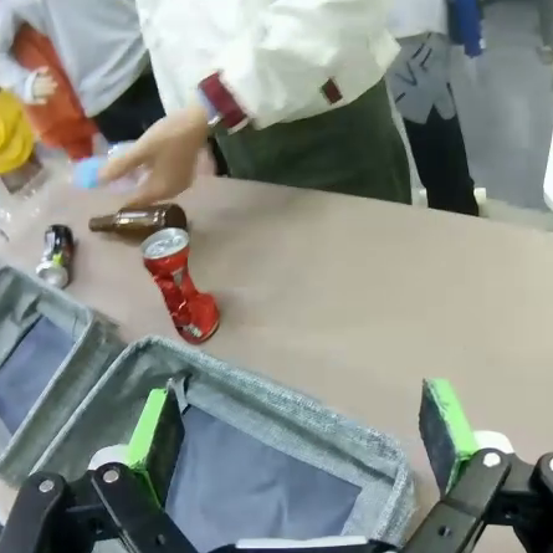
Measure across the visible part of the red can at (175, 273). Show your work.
Real size ≈ 13.2 cm
Endpoints: (159, 231), (203, 341)
Size in pixels = sqrt((203 - 159)^2 + (341 - 231)^2) = 118 px
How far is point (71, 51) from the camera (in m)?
0.95
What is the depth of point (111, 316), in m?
0.59
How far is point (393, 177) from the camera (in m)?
0.73
